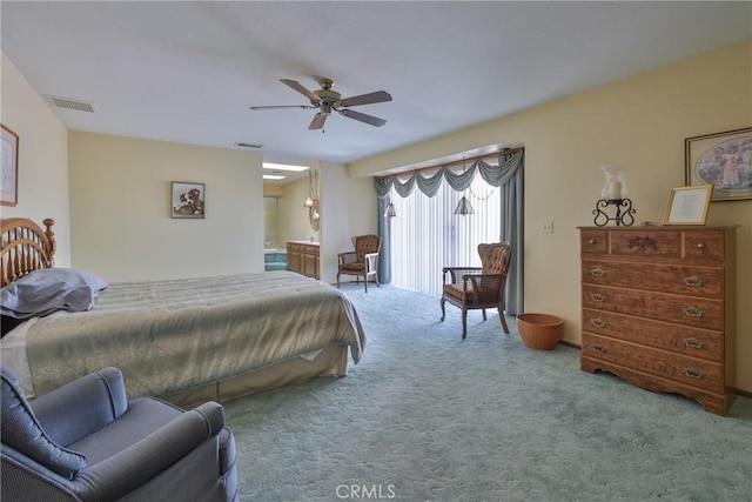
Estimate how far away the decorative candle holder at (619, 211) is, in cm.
311.5
